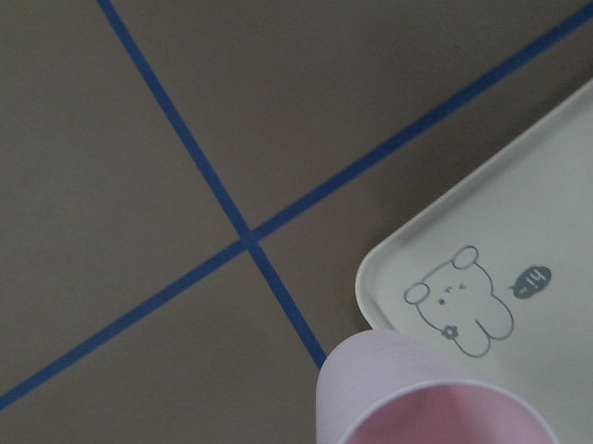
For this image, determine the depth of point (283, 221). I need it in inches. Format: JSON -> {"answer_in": 13.7}
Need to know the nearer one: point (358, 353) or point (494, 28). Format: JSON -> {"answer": "point (358, 353)"}
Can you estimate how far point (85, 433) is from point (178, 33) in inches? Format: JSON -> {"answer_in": 12.9}
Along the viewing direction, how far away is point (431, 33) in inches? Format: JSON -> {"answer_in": 13.5}
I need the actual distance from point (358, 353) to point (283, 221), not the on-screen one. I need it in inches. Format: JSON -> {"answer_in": 6.7}
